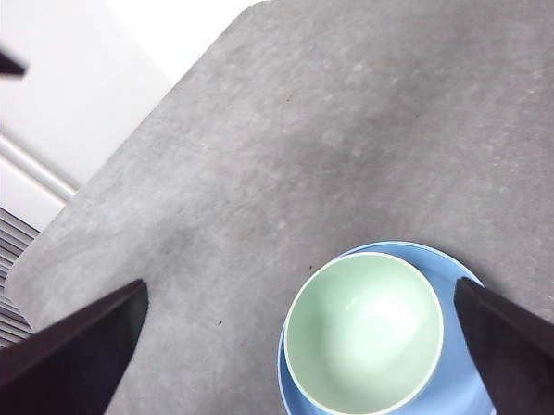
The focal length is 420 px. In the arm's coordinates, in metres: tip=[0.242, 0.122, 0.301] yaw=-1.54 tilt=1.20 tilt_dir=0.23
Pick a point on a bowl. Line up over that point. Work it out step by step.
Bowl: pixel (364, 331)
Spot straight below the gripper: below the image
Offset right in the image ≈ -0.063 m
Offset up in the image ≈ 0.118 m
Image right, in the arm's axes = (cos(yaw), sin(yaw)) = (cos(-1.54), sin(-1.54)) = (0.031, -1.000)
Image up, in the arm's axes = (-sin(yaw), cos(yaw)) = (1.000, 0.031)
Move = offset right · image right + offset up · image up = -0.063 · (0.031, -1.000) + 0.118 · (1.000, 0.031) = (0.116, 0.067) m
New position = tip + move = (0.242, 0.122) + (0.116, 0.067) = (0.358, 0.189) m
Distance to move = √(0.116² + 0.067²) = 0.134 m
Lined up to begin with (within 0.02 m)? 0.134 ≥ 0.02, so no
